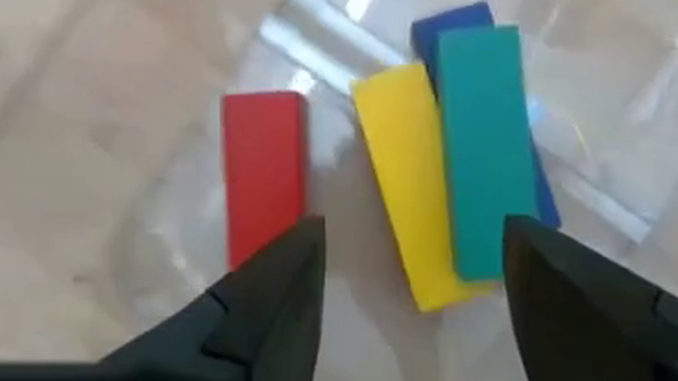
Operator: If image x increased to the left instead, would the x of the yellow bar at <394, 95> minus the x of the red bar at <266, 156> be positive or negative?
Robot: negative
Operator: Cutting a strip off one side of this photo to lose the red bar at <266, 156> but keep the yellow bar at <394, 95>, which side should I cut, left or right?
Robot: left
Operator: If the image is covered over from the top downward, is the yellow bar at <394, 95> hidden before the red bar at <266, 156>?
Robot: yes
